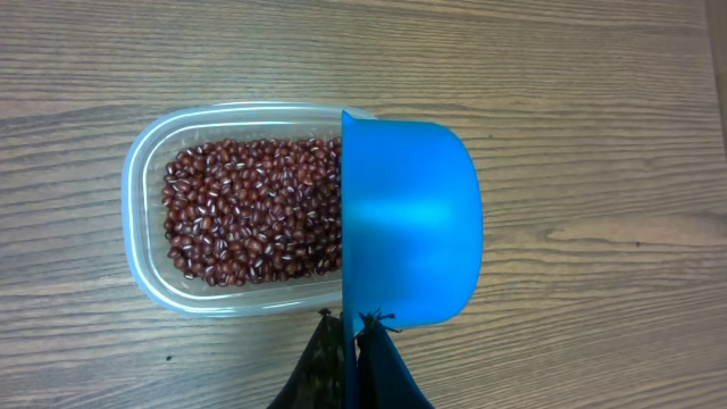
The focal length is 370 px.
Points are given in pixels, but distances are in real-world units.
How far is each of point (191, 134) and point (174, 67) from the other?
8.8 centimetres

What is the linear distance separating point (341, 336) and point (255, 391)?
0.226 m

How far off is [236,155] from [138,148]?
0.056m

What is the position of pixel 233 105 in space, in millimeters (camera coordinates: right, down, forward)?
(-72, -55, 209)

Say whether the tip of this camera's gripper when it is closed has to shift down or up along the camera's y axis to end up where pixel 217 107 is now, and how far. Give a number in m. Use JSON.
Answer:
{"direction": "up", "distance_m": 0.088}

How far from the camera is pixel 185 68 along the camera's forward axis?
0.268 metres

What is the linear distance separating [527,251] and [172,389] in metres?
0.304

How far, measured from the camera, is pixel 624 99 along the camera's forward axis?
0.377m

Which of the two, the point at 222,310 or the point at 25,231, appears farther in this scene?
the point at 25,231

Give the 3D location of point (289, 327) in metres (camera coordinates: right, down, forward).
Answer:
(-0.053, 0.093, 0.274)

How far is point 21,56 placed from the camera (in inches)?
9.54

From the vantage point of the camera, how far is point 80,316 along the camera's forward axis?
9.46 inches

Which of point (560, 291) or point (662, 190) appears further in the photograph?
point (662, 190)

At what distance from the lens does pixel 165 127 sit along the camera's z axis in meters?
0.195

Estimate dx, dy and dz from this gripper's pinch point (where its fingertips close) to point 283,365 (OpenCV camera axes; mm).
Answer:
(-57, 86, 177)

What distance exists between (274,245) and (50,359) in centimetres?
16.5

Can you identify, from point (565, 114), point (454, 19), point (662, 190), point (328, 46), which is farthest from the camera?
point (662, 190)

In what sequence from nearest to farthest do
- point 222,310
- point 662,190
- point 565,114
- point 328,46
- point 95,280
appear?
point 222,310 < point 95,280 < point 328,46 < point 565,114 < point 662,190

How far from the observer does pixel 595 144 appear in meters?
0.363

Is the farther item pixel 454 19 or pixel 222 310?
pixel 454 19

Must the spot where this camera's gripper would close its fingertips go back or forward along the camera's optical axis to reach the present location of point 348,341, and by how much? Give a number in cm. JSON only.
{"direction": "back", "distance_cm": 1.8}

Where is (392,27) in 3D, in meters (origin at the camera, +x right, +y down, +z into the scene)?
(0.028, -0.150, 0.314)

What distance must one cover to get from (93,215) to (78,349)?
8.8cm

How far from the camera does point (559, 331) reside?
0.336 meters

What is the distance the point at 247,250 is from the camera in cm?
21.9

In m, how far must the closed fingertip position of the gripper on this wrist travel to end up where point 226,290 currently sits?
0.134

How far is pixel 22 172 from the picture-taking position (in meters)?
0.238
